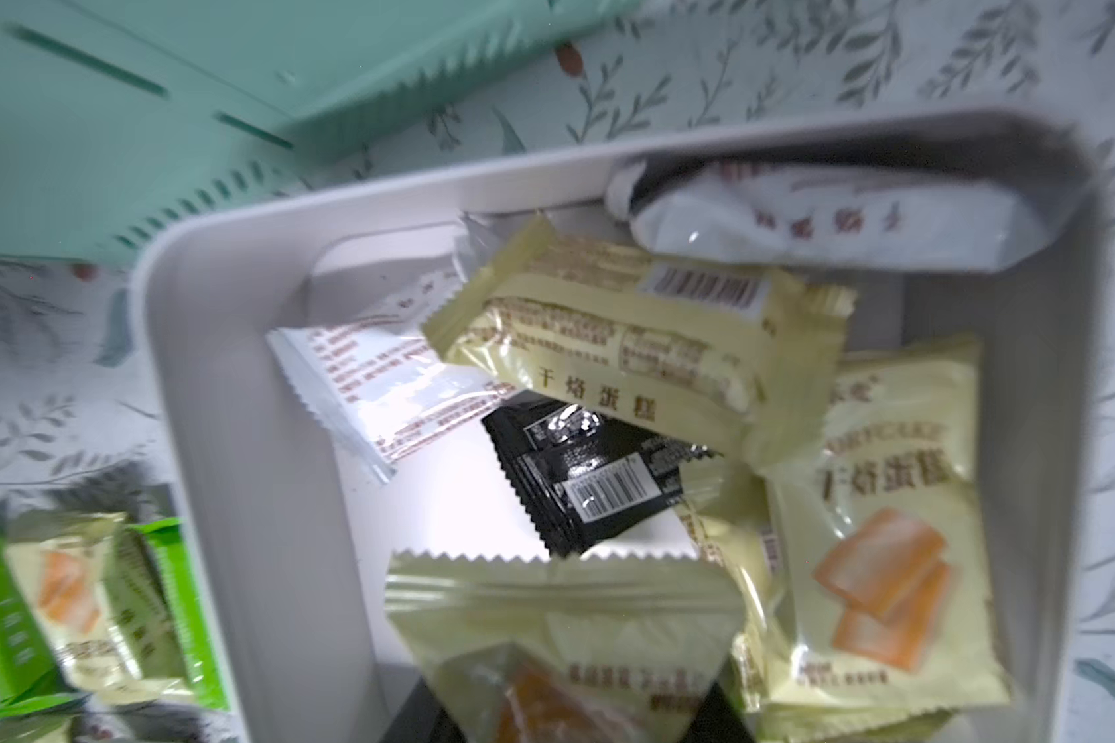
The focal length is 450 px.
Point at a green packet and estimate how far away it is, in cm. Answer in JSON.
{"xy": [164, 538], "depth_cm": 16.4}
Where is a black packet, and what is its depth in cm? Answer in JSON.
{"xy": [593, 472], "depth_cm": 13.1}
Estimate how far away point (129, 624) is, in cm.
16.6
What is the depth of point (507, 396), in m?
0.13
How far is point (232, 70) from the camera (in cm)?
9.5
